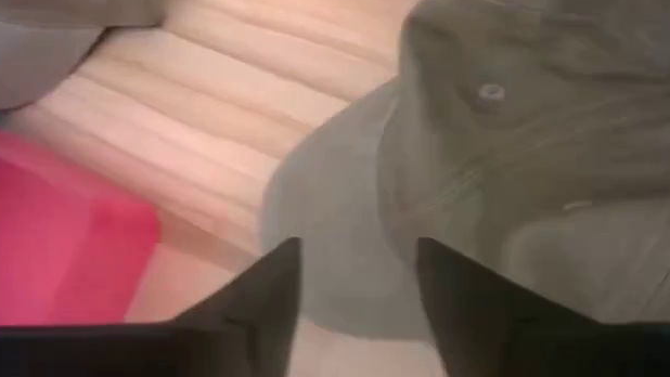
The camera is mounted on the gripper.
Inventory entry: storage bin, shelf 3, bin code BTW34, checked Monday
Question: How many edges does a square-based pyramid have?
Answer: Eight edges

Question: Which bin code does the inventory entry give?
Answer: The entry gives the bin code BTW34.

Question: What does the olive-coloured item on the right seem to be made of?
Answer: It seems to be made of woven fabric.

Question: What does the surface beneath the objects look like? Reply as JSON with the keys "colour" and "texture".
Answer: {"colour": "pale peach-beige", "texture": "ridged or creased lines"}

Question: i need the depth for the brim near <320, 223>
Use cm.
Answer: The distance between the lens and the brim near <320, 223> is 21.4 centimetres.

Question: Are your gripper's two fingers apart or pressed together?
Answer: The two fingers are apart.

Question: the depth at pixel <473, 207>? Use cm.
Answer: From the viewpoint of this photo, pixel <473, 207> is 19.8 centimetres away.

